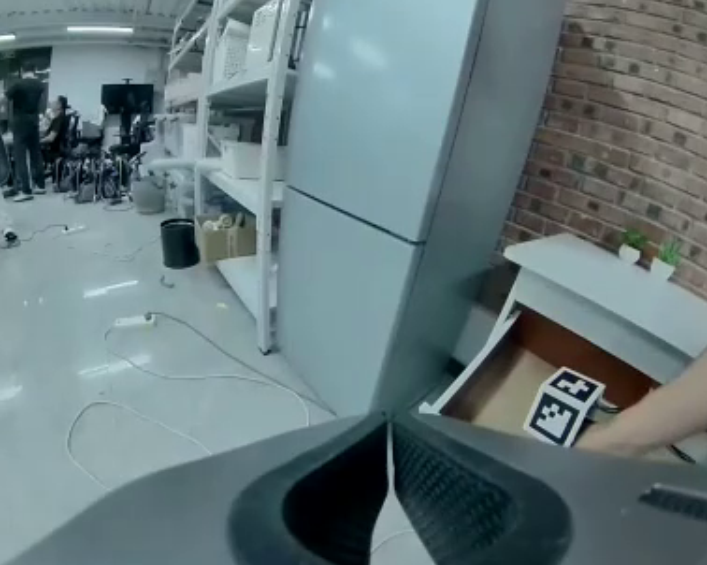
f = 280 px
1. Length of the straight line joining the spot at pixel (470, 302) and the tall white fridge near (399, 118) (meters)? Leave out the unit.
0.678
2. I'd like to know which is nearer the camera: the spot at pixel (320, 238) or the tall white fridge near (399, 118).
tall white fridge near (399, 118)
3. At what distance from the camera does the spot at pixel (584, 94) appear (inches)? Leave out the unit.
23.8
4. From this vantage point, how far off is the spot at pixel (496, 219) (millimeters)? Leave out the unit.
783
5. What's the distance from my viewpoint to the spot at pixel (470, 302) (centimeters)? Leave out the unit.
93.4
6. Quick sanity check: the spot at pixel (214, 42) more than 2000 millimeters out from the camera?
Nope.
